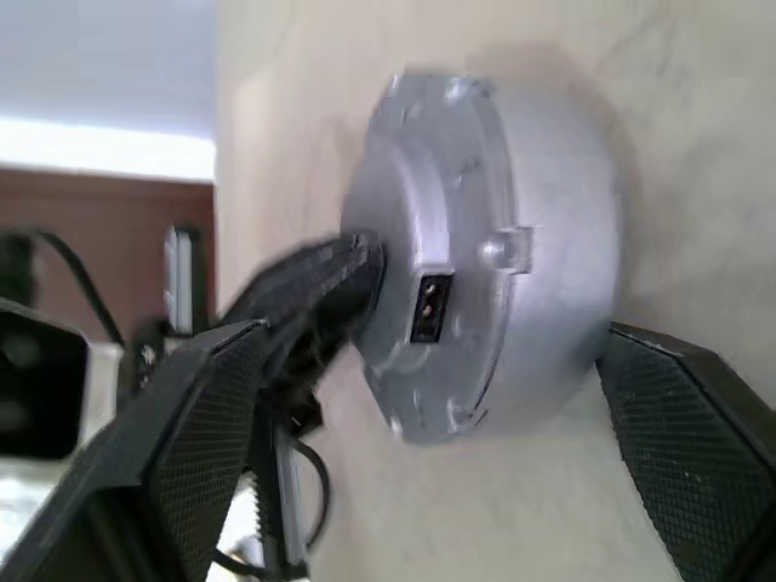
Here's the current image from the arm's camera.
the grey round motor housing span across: 5.0 cm.
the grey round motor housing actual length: 7.0 cm.
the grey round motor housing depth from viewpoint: 8.1 cm.
